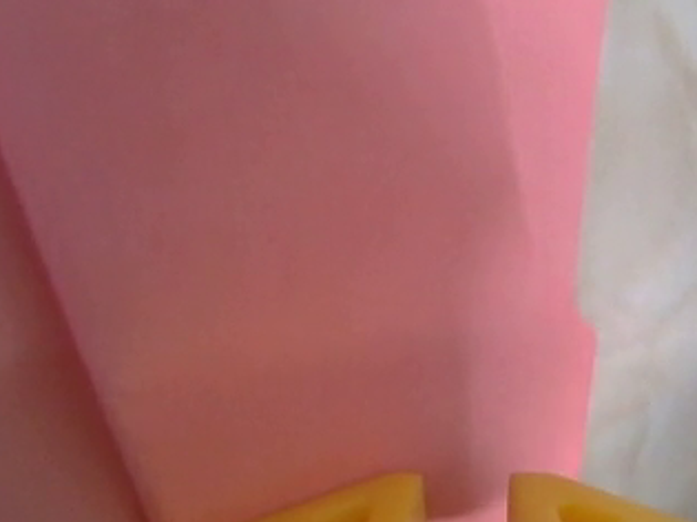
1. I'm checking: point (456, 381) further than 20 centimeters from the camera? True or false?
False
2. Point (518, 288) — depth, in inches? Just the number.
3.9
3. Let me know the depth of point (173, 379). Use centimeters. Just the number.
7.6
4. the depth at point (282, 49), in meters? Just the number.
0.073
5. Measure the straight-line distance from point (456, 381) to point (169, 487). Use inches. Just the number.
1.3
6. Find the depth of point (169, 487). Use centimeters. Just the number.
7.8
